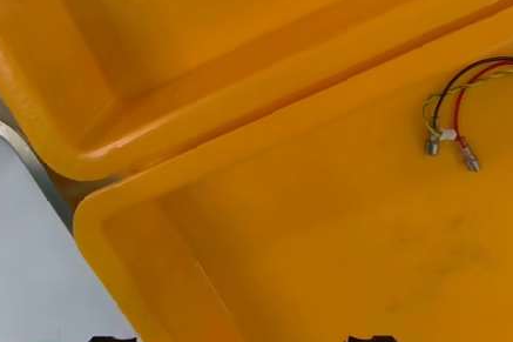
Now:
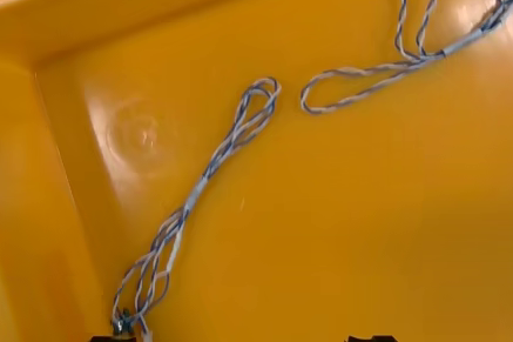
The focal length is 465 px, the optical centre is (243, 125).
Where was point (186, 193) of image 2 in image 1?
out of view
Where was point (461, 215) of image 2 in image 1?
out of view
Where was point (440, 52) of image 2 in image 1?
out of view
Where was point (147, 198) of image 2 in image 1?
out of view
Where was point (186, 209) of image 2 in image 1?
out of view
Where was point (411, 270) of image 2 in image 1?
out of view
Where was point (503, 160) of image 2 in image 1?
out of view
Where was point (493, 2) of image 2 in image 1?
out of view
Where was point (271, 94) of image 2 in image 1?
out of view
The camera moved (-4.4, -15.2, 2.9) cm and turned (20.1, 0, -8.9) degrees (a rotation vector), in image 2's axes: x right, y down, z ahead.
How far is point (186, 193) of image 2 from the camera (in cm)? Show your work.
In image 1: out of view, so can't triangulate
Estimated depth: about 24.0 cm
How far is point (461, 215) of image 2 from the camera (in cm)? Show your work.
In image 1: out of view, so can't triangulate
Estimated depth: about 22.7 cm
